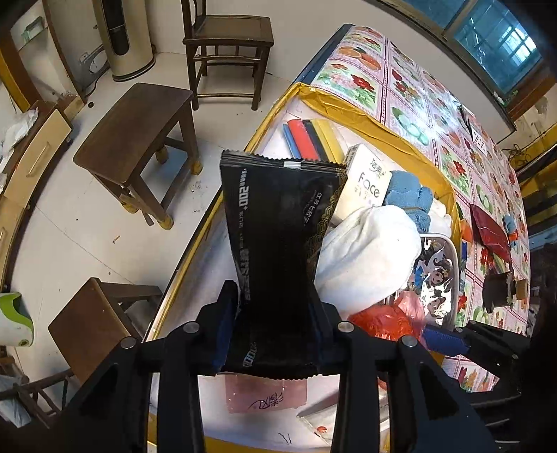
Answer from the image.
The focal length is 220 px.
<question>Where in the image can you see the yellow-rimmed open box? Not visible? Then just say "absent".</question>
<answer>(373,129)</answer>
